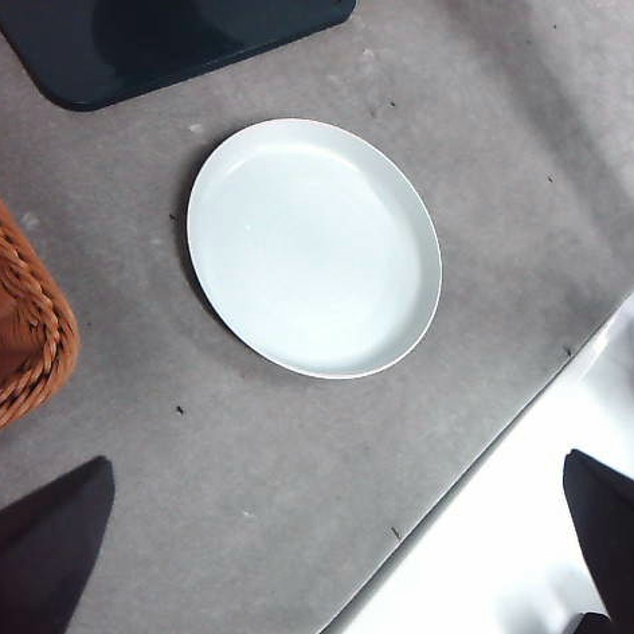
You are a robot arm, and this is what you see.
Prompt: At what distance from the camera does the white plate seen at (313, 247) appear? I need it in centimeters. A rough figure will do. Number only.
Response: 42

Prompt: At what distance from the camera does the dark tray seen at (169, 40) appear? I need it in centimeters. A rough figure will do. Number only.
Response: 41

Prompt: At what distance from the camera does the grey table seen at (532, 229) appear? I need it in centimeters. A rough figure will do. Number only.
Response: 53

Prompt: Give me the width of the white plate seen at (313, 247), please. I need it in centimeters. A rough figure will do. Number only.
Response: 19

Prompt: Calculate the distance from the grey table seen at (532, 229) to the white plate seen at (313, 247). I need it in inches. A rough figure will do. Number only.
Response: 8

